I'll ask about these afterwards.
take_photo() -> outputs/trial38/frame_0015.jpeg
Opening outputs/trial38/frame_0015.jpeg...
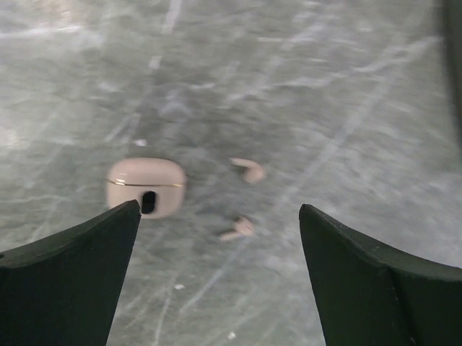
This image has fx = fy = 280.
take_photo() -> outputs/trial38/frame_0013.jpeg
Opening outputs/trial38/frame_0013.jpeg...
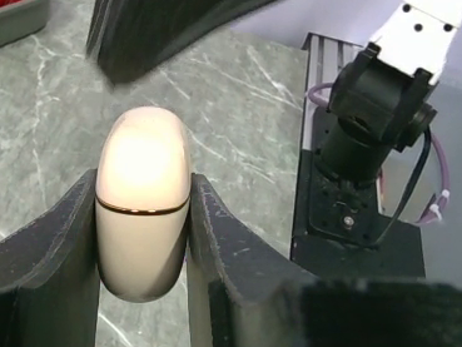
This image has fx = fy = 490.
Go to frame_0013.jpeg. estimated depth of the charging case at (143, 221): 0.106 meters.
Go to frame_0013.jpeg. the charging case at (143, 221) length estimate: 0.049 meters.
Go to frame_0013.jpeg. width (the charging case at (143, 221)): 0.021 meters.
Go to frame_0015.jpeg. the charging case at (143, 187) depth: 0.194 meters.
